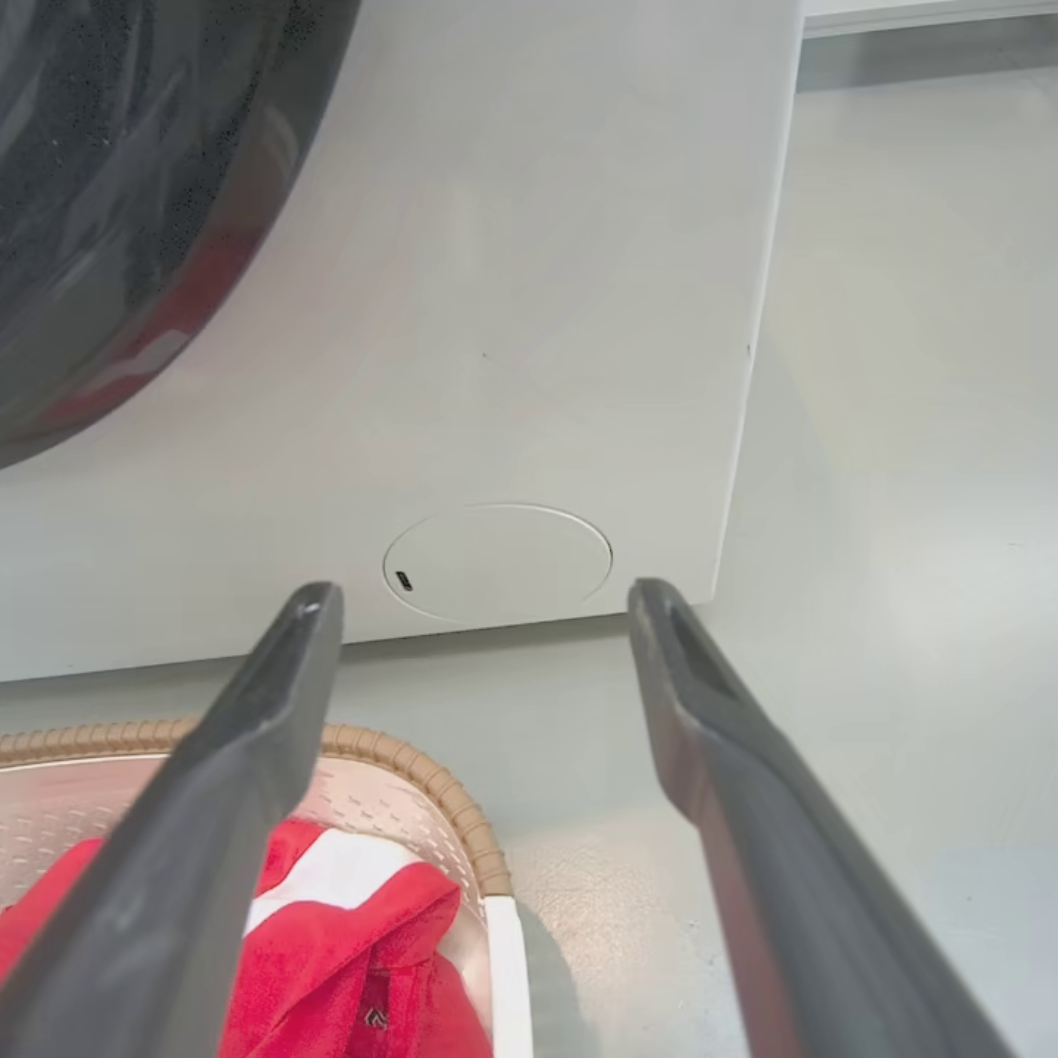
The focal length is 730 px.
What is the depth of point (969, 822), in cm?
36.3
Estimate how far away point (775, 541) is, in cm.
48.1
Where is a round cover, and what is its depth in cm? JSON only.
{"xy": [495, 562], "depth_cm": 38.5}
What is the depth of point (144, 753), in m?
0.313
